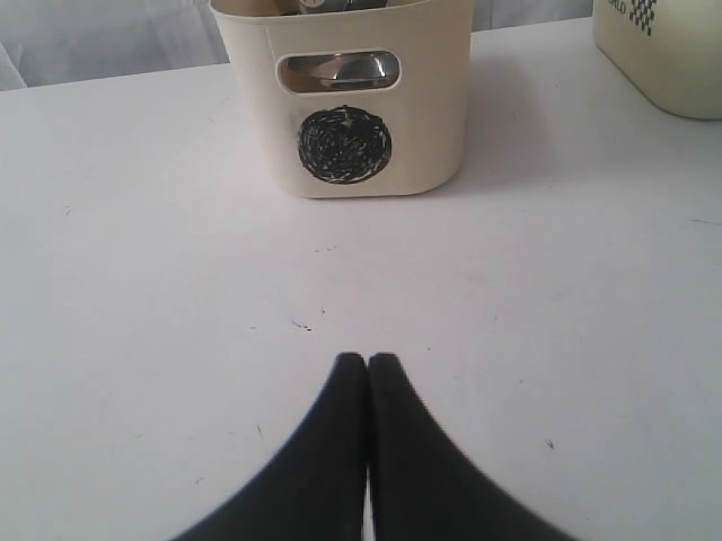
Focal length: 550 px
From the surface at (498, 390) to the surface at (557, 306) it is 7 cm.
Seen from the camera, the surface at (498, 390) lies further off than the surface at (456, 463) by about 21 cm.
The real-world distance between the surface at (579, 445) and the surface at (156, 74) is approximately 63 cm.
Between the surface at (156, 74) and the surface at (269, 381), the more distant from the lens is the surface at (156, 74).
Looking through the camera, the surface at (579, 445) is about 25 cm away.
Weighing the surface at (245, 506) against the surface at (557, 306) for camera distance, the nearer is the surface at (245, 506).
